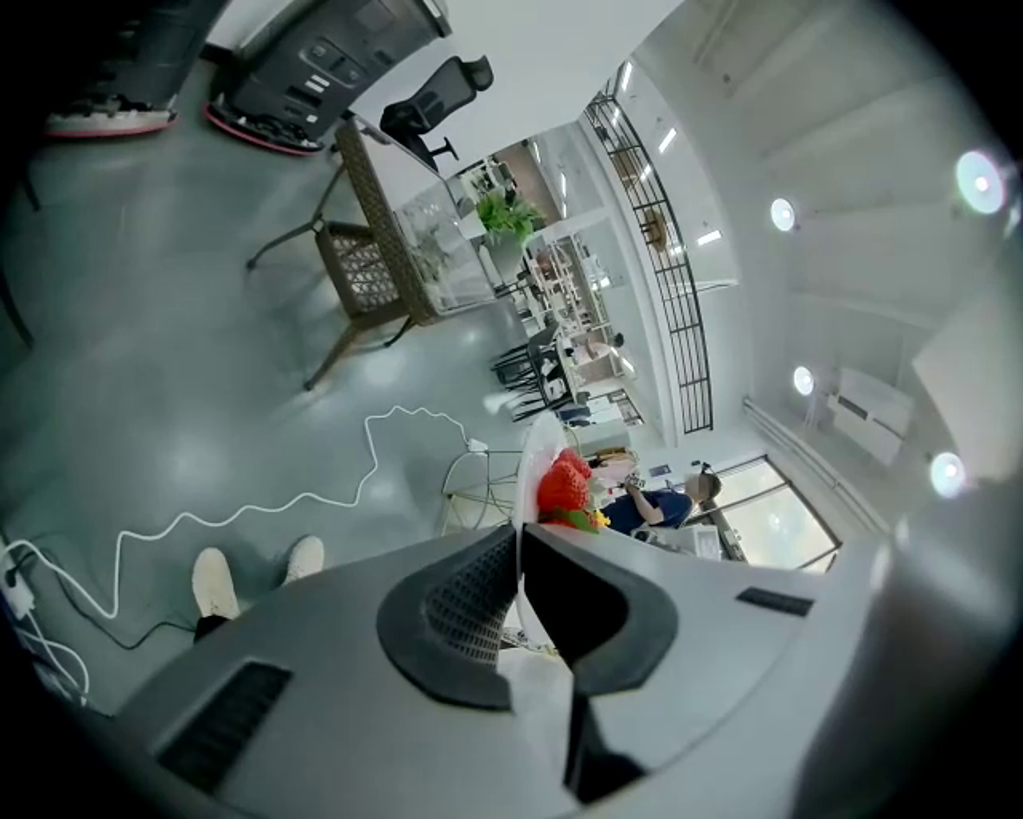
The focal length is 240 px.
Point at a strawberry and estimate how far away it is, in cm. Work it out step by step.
Position in the image: (563, 487)
Endpoints: (562, 461), (562, 507)
Apparent size = 507 - 461 = 46 px
Real size: about 2.7 cm
Distance = focal length * real size / apparent size = 240 * 2.7 / 46 = 14.1 cm
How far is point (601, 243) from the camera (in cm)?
422.7
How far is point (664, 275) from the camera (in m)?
4.128
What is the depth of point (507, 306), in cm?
405.2
